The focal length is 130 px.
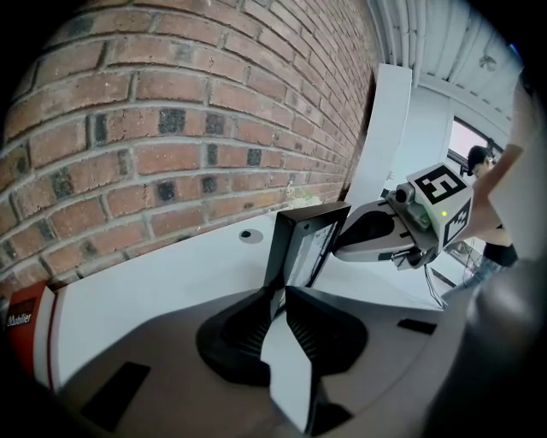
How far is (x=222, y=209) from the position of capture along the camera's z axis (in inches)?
11.56

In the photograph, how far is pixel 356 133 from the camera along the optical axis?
2.499 feet

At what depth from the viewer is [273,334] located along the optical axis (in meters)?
0.136

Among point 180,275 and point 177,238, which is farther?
point 177,238

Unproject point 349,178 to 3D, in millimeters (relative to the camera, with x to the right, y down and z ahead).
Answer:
(684, -388, 1054)

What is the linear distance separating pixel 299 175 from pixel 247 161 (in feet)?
0.801

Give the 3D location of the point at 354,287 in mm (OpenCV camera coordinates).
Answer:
(157, 133, 216)

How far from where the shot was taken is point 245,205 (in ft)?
1.132

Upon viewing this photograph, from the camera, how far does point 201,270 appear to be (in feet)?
0.649

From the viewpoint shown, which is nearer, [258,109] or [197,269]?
[197,269]

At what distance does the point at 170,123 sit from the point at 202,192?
13.8 centimetres

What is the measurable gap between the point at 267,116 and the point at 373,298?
45.6cm

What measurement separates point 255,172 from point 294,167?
0.170 m

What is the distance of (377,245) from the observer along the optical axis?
0.439ft

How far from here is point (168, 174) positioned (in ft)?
0.579

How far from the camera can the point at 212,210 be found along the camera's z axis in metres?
0.275

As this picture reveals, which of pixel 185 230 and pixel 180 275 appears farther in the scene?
pixel 185 230

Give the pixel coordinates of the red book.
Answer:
(21, 321)
